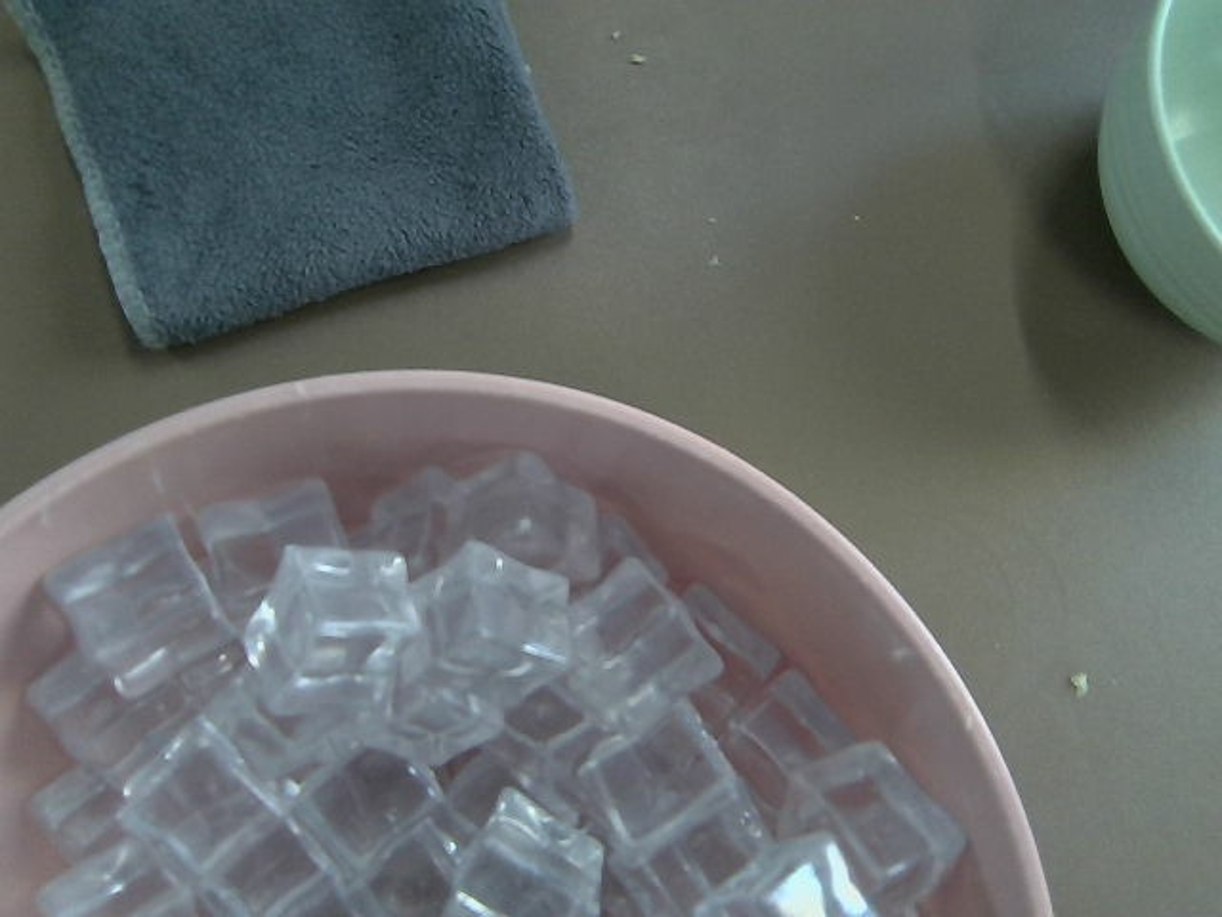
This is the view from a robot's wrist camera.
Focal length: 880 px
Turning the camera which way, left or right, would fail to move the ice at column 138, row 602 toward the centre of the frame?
Right.
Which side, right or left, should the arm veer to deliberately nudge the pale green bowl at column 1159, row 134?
Right.
